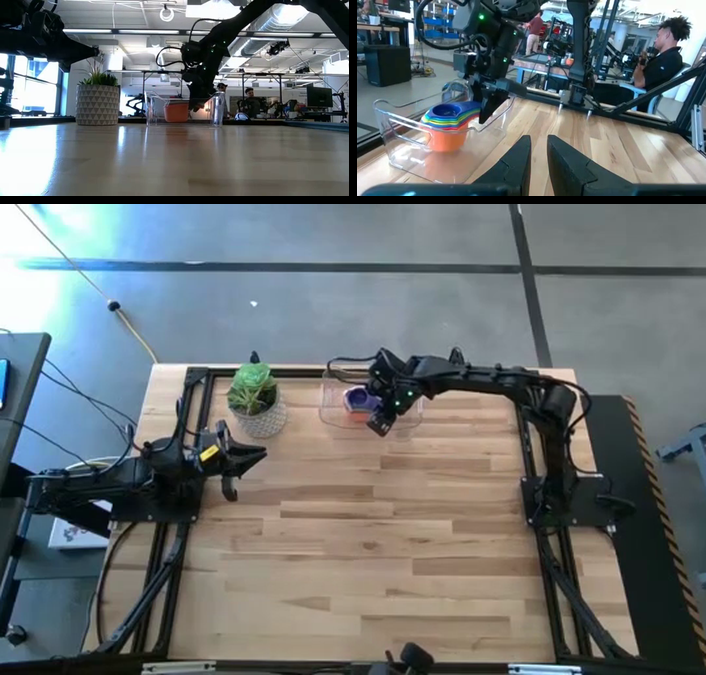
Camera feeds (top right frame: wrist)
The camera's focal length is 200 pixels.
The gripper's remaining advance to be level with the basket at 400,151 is 9 in.
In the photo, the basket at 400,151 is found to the left of the gripper.
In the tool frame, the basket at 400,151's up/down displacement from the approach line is 6 in down.
